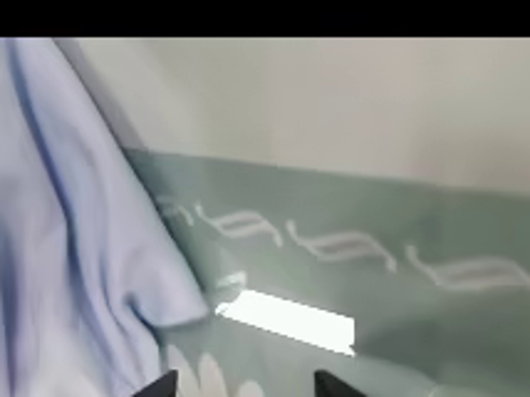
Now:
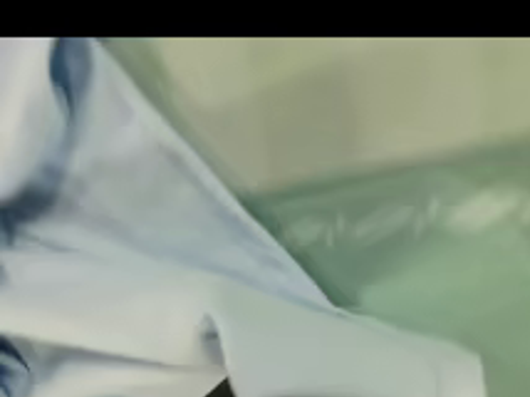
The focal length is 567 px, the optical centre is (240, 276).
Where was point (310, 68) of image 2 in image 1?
out of view
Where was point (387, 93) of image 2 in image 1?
out of view
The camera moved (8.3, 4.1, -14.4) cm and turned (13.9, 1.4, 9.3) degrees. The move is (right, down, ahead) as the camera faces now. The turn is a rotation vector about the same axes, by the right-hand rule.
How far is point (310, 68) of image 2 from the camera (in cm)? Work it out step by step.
In image 1: out of view, so can't triangulate
Depth by eye ≈ 20.9 cm
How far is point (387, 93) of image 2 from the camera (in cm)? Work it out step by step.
In image 1: out of view, so can't triangulate
Depth by eye ≈ 19.7 cm
